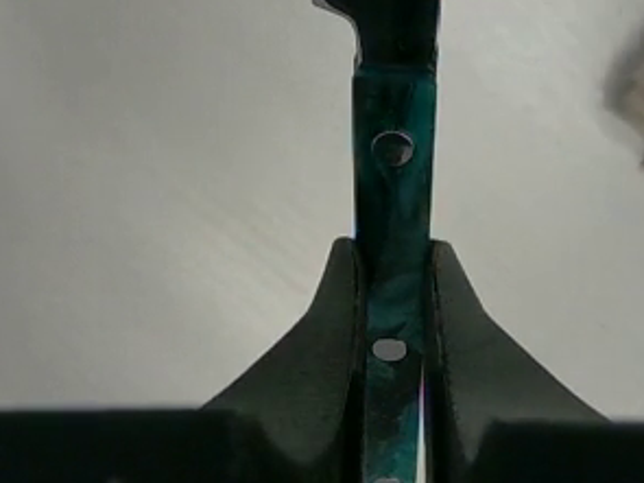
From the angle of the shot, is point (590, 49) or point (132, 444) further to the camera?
point (590, 49)

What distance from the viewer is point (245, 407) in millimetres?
83

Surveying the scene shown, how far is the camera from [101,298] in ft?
0.934

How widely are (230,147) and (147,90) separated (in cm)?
3.0

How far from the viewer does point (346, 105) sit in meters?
0.264

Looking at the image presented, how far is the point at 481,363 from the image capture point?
0.309 ft

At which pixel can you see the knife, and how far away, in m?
(396,180), 0.126 m

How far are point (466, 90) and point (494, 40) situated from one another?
1.8 cm

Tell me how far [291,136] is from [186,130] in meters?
0.032

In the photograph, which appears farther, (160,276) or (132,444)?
(160,276)

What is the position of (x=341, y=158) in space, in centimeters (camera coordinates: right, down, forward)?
(0.6, -2.6, 27.1)

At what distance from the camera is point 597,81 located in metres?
0.264

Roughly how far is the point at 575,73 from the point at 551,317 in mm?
86

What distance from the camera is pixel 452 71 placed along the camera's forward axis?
261 millimetres

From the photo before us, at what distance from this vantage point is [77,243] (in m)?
0.278

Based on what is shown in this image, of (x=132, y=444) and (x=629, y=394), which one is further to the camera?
(x=629, y=394)

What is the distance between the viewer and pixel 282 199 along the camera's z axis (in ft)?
0.902

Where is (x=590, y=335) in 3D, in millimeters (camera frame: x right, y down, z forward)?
(95, 33, 298)
